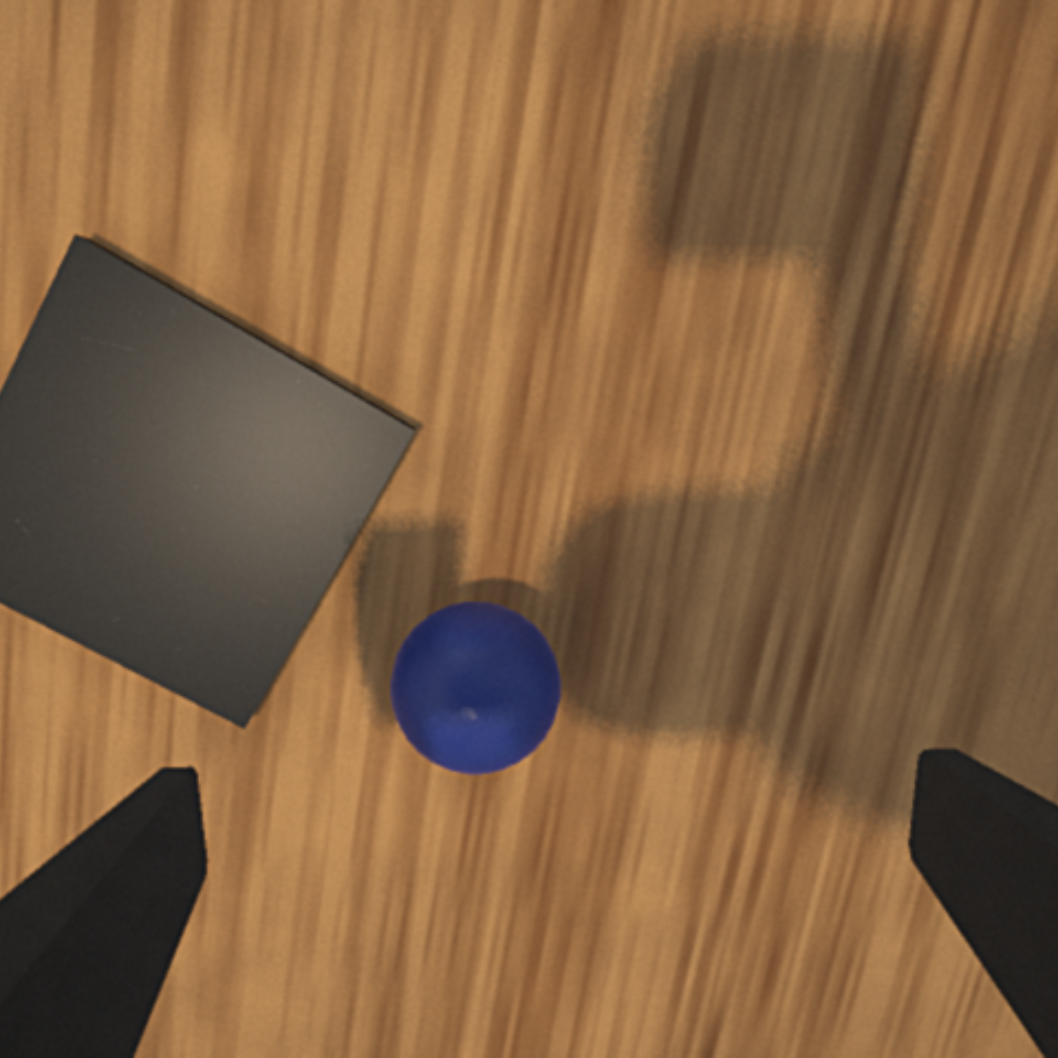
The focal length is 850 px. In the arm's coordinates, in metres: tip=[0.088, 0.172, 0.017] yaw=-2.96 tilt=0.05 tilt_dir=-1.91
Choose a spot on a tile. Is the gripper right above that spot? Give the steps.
Tile: at (164, 483)
Spot straight below the gripper: (527, 673)
Error right in the image: about -0.079 m
Error up in the image: about 0.038 m
Image right, in the arm's axes = (cos(yaw), sin(yaw)) = (cos(-2.96), sin(-2.96)) = (-0.984, -0.181)
Image up, in the arm's axes = (-sin(yaw), cos(yaw)) = (0.181, -0.984)
Move = error right * image right + error up * image up = -0.079 * (-0.984, -0.181) + 0.038 * (0.181, -0.984) = (0.085, -0.023) m
Target = tip + move = (0.088, 0.172) + (0.085, -0.023) = (0.173, 0.149) m
Length of the move = sqrt(0.085^2 + (-0.023)^2) = 0.088 m
Lined up (within 0.02 m)? 0.088 >= 0.02, so no
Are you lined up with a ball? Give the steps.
Ball: at (474, 688)
Spot straight below the gripper: (527, 673)
Error right in the image: about -0.012 m
Error up in the image: about -0.002 m
Image right, in the arm's axes = (cos(yaw), sin(yaw)) = (cos(-2.96), sin(-2.96)) = (-0.984, -0.181)
Image up, in the arm's axes = (-sin(yaw), cos(yaw)) = (0.181, -0.984)
Move = error right * image right + error up * image up = -0.012 * (-0.984, -0.181) + (-0.002) * (0.181, -0.984) = (0.011, 0.004) m
Target = tip + move = (0.088, 0.172) + (0.011, 0.004) = (0.099, 0.176) m
Length of the move = sqrt(0.011^2 + 0.004^2) = 0.012 m
Lined up (within 0.02 m)? 0.012 < 0.02, so yes
